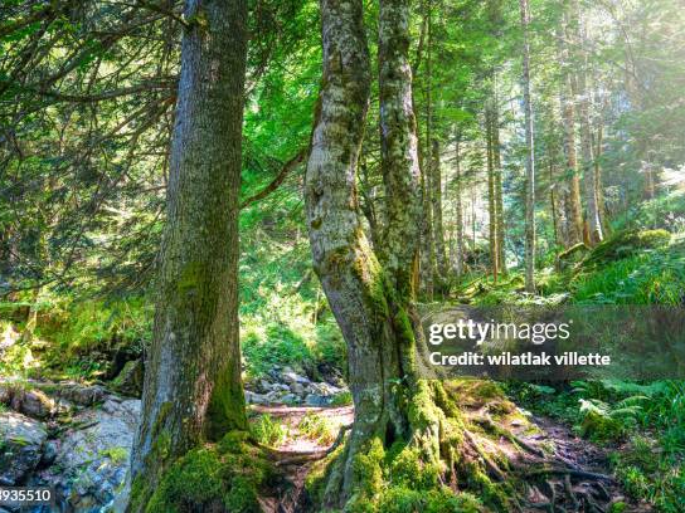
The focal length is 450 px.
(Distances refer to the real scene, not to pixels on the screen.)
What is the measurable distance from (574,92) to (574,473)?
13.7 metres

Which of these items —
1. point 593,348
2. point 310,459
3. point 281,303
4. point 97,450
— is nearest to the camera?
point 310,459

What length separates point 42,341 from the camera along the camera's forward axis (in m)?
10.6

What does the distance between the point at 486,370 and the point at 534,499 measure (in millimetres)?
3626

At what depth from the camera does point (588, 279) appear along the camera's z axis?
8279 mm

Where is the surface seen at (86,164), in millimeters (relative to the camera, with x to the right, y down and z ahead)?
(-3036, -1096, 5377)

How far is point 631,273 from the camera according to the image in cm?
687

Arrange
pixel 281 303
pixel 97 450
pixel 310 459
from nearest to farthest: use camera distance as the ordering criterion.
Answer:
pixel 310 459, pixel 97 450, pixel 281 303

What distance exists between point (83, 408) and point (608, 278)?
9.69m

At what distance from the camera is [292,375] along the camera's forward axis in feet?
43.2

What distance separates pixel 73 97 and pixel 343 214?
2755 mm

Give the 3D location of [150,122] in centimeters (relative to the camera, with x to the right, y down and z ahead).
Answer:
(-224, -156, 529)

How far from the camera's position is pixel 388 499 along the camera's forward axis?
2785mm

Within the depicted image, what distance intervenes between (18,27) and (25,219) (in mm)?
2712

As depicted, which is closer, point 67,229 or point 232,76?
point 232,76

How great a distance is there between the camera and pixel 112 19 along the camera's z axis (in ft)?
16.6

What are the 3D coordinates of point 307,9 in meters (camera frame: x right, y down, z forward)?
(-0.50, -3.60, 6.58)

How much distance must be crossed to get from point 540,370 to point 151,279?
532cm

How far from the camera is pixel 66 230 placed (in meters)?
5.48

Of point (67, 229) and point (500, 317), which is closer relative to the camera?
point (67, 229)

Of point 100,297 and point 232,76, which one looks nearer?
point 232,76

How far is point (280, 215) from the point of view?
11.3 meters

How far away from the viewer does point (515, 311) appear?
6.82m
